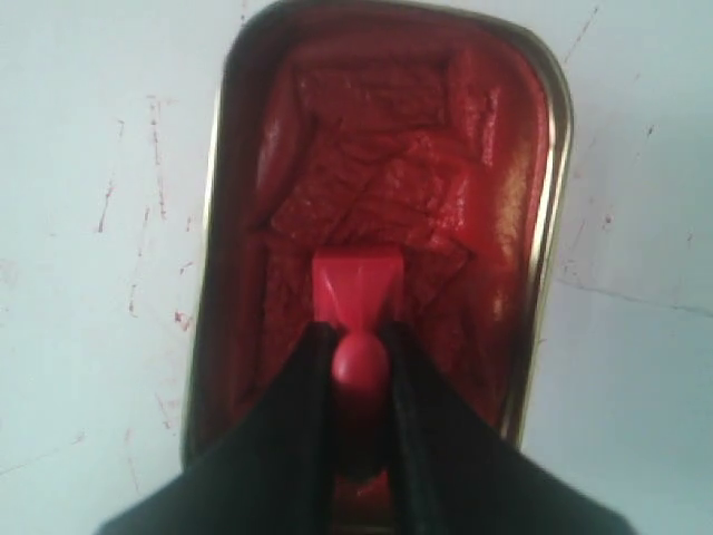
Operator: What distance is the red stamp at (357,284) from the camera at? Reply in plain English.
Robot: 4.4 in, roughly.
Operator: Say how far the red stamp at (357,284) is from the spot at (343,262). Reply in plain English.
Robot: About 0.2 in.
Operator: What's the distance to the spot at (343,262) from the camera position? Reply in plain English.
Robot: I'd estimate 4.5 in.
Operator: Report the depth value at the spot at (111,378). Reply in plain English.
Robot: 7.8 in.
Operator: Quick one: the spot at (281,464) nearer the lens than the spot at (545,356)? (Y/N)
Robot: Y
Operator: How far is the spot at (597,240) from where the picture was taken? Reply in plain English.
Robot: It's roughly 7.5 in from the lens.
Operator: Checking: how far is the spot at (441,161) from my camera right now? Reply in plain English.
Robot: I'd estimate 6.7 in.
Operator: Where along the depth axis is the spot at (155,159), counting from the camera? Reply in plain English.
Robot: I'd estimate 7.4 in.
